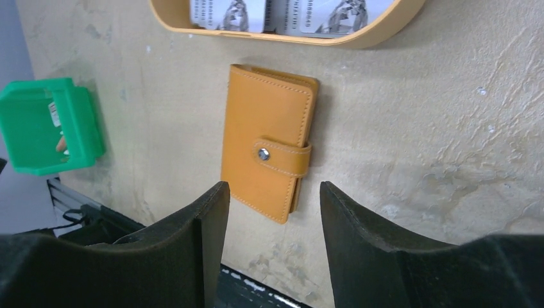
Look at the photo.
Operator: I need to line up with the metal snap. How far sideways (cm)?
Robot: left by 0.8 cm
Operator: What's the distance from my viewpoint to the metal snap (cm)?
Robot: ~19.7 cm
